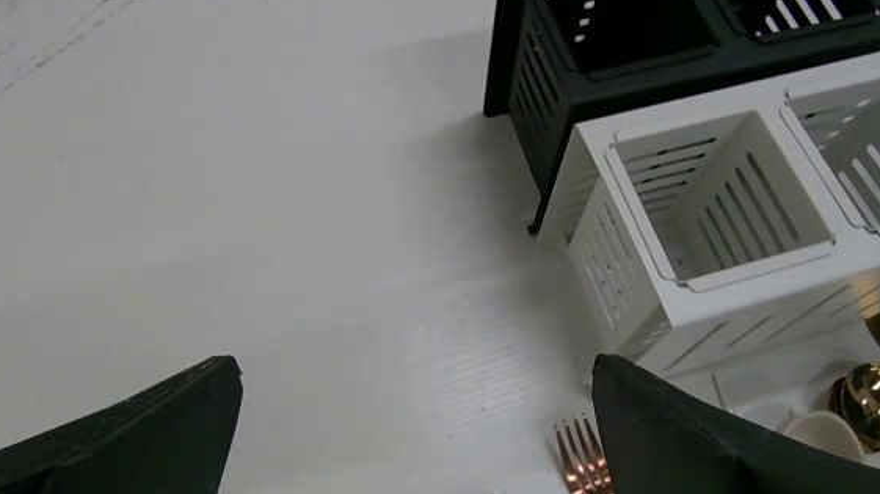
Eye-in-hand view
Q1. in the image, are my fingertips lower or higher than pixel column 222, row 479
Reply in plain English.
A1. The fingertips are higher in the image.

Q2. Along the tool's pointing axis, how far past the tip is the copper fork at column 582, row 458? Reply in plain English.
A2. 69mm or so.

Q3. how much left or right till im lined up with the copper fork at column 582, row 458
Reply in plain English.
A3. Approximately 90mm to the right.

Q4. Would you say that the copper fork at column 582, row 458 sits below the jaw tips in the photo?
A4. Yes.

